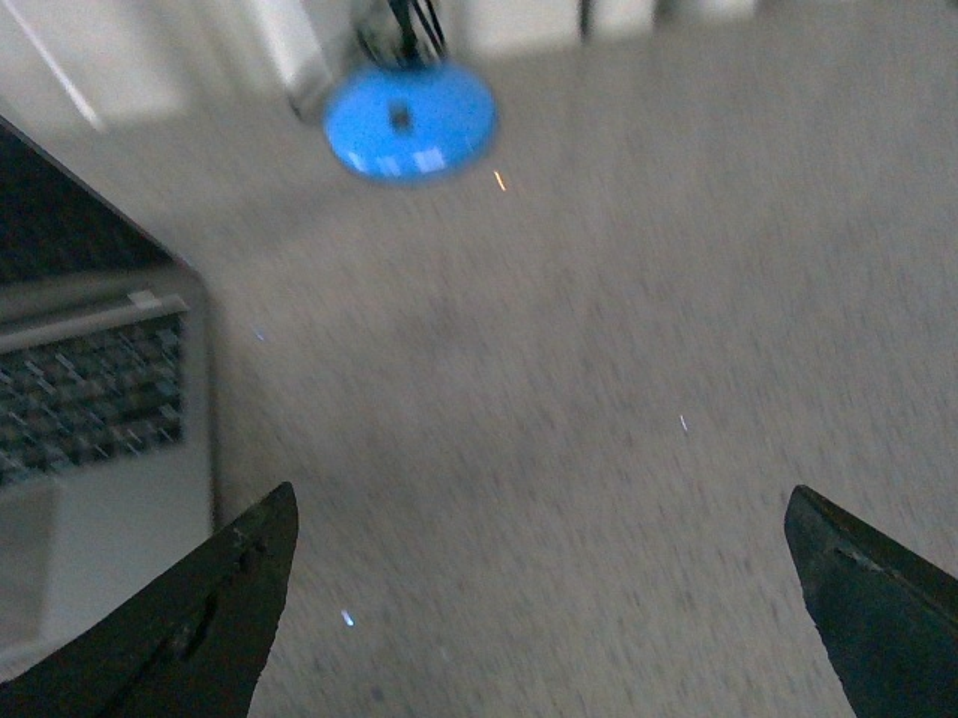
Of the blue disc and the laptop, the one sitting further away is the blue disc.
The estimate for the length of the blue disc is 13.4 centimeters.
The segment joining the blue disc @ (x=400, y=126) and the laptop @ (x=105, y=355) has a length of 25.5 centimeters.
